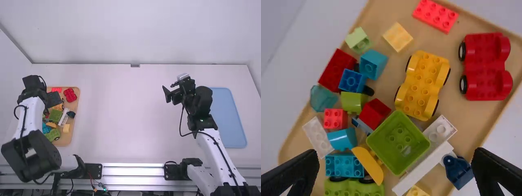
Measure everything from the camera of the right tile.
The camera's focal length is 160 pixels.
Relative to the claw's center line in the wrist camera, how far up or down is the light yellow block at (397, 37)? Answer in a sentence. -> For the arm to point straight at the light yellow block at (397, 37), its up/down shift in the gripper's own frame is 5.2cm up.
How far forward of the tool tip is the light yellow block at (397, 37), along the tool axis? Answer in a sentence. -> The along-axis distance from the fingertips to the light yellow block at (397, 37) works out to 18.8cm.
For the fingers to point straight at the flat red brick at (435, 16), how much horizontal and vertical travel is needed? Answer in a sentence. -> The planar move that aligns the end effector with the flat red brick at (435, 16) is 6.2cm right and 8.1cm up.
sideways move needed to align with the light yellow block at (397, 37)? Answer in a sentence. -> Laterally, the light yellow block at (397, 37) lies away from the gripper tips by 0.4cm right.
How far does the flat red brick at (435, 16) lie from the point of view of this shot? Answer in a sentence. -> Seen from the camera, the flat red brick at (435, 16) lies at a depth of 24.4cm.
